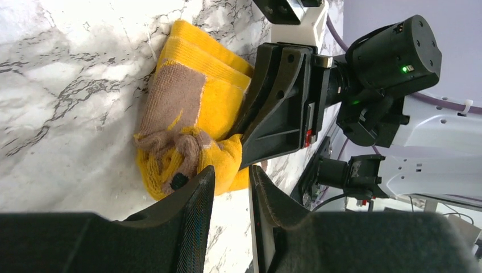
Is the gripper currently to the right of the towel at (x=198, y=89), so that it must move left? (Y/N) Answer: Y.
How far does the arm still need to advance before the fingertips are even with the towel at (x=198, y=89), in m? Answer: 0.072 meters.
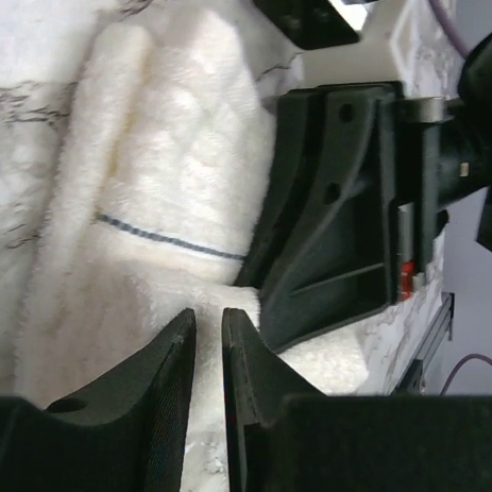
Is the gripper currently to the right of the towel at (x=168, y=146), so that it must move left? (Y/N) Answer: Y.
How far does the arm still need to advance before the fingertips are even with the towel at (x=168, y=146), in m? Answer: 0.048 meters.
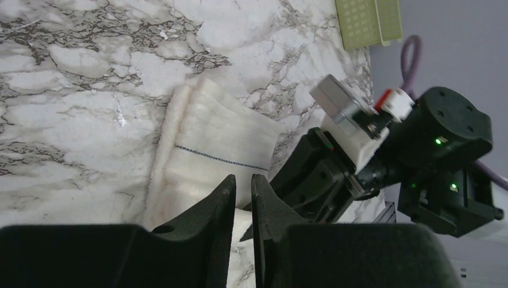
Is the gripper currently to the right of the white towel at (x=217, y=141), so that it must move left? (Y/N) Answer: Y.
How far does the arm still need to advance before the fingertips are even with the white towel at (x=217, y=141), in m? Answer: 0.104 meters.
